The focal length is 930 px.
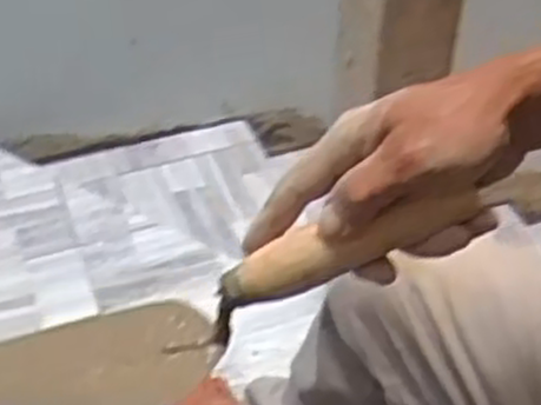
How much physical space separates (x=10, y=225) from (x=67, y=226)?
0.420 feet

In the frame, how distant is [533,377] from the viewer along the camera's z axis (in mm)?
564

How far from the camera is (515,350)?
575 millimetres

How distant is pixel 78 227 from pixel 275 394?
1287 millimetres

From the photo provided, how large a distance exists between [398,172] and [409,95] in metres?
0.041

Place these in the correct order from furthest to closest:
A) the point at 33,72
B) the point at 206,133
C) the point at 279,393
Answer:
1. the point at 206,133
2. the point at 33,72
3. the point at 279,393

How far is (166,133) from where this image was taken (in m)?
2.641

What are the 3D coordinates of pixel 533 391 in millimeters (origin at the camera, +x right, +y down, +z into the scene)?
(157, 113, 561)

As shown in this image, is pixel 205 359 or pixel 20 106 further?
pixel 20 106

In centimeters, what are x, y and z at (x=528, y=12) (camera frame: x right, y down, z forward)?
(38.0, -28.0, 136.9)

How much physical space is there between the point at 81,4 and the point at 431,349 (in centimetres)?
160.1

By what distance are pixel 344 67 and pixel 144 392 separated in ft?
3.302

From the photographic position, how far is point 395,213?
1.434 ft

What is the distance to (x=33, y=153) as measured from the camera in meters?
2.415

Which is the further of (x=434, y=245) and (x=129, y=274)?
(x=129, y=274)

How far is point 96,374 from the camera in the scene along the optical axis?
46.6cm

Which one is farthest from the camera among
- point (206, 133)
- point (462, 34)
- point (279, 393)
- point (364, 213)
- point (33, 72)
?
point (206, 133)

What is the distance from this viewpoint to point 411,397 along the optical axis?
662 mm

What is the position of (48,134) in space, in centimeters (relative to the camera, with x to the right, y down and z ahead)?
(-58.3, -17.8, 243.6)

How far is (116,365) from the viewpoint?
1.550ft

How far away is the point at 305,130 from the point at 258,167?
0.869 ft

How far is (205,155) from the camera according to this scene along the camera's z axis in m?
2.666
